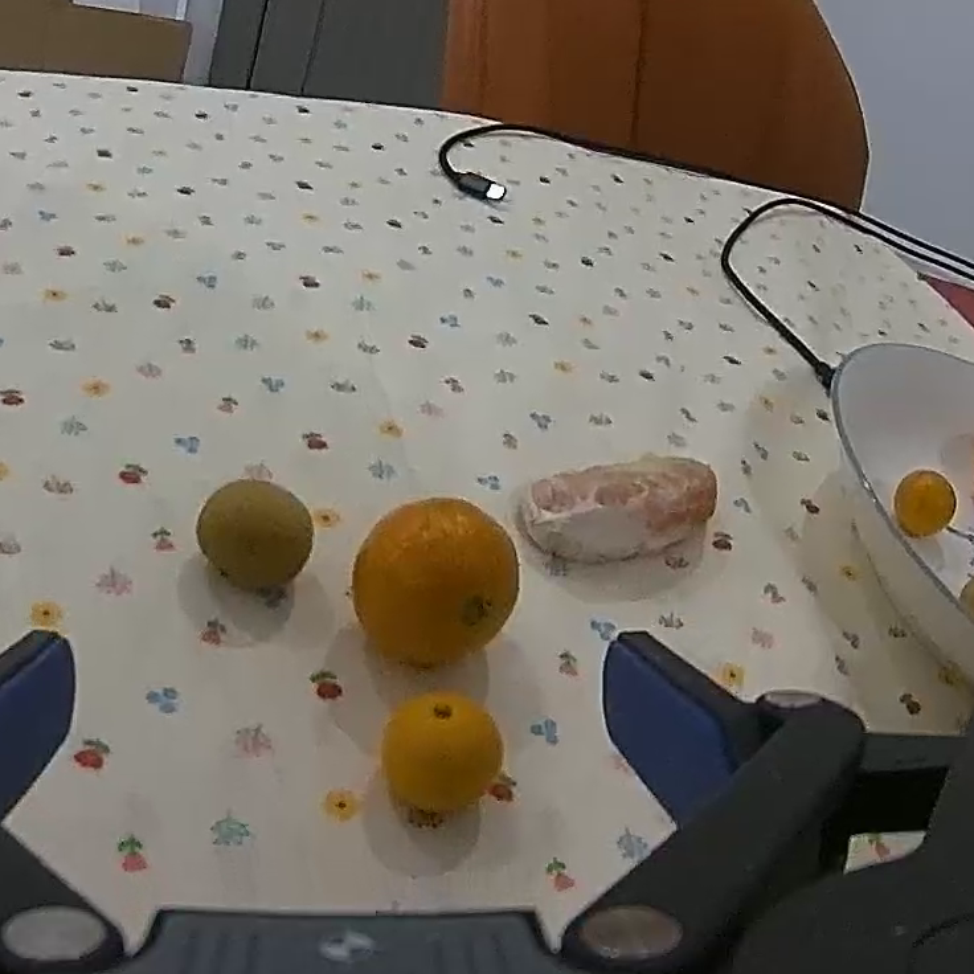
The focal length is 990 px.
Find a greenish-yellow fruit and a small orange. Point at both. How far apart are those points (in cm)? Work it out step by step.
Greenish-yellow fruit: pixel (256, 530), depth ≈ 23.2 cm
Small orange: pixel (438, 559), depth ≈ 21.6 cm
Gap in the image plane ≈ 4.2 cm
Depth gap = 23.2 - 21.6 = 1.6 cm
Distance = √(gap in the image plane² + depth gap²) = √(4.2² + 1.6²) = 4.5 cm
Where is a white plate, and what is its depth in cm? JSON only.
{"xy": [909, 409], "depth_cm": 35.5}
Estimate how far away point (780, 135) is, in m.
0.77
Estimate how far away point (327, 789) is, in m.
0.20
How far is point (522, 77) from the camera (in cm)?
59.3
